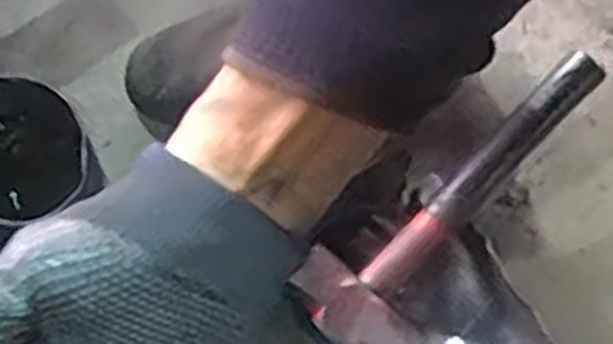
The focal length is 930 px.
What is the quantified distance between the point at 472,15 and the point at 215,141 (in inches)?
3.90

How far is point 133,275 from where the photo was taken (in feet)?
1.018

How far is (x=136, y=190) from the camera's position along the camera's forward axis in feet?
1.051

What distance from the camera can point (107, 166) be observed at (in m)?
0.708

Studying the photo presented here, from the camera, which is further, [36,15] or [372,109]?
[36,15]

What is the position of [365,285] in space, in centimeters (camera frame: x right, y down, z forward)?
(3.8, 7.5, 62.5)

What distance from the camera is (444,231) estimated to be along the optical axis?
63.8 cm

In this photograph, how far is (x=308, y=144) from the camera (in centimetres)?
33.2

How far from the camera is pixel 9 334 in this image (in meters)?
0.309

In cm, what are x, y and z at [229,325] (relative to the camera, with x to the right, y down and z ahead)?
(-2.8, 5.5, 33.1)

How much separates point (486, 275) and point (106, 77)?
12.86 inches

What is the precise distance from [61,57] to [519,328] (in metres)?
0.406

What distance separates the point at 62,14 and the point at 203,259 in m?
0.495

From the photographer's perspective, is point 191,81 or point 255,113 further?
point 191,81

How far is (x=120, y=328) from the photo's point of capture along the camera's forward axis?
32.1cm

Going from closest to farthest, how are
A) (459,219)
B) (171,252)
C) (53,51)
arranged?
(171,252), (459,219), (53,51)

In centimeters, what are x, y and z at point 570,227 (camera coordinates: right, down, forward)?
(19.0, 4.1, 70.5)

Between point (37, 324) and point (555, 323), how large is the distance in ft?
1.477

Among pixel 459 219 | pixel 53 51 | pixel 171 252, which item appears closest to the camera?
pixel 171 252

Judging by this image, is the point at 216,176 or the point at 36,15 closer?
the point at 216,176

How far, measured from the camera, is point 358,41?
0.322 meters

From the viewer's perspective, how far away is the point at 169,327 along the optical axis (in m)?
0.325
